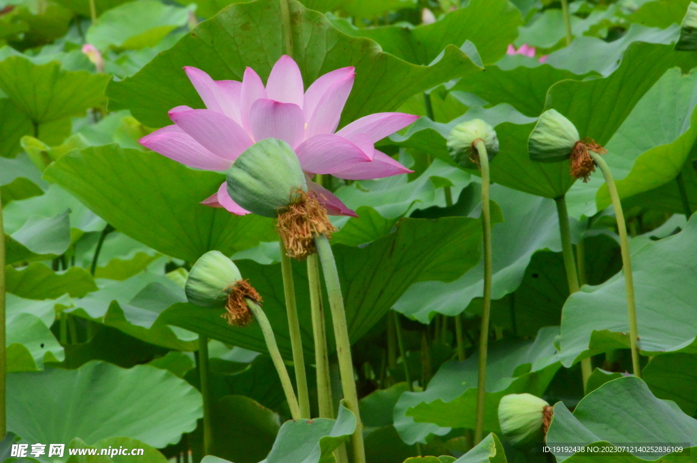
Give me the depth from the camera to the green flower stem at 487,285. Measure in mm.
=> 998
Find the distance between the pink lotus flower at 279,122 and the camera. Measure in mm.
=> 796
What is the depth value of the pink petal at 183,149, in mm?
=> 828
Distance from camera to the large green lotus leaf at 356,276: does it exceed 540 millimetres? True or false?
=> True.
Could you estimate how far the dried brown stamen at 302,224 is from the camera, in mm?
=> 768
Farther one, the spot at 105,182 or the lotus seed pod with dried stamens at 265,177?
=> spot at 105,182
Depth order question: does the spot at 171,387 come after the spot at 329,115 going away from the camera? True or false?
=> True.
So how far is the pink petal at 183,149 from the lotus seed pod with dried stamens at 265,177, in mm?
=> 93
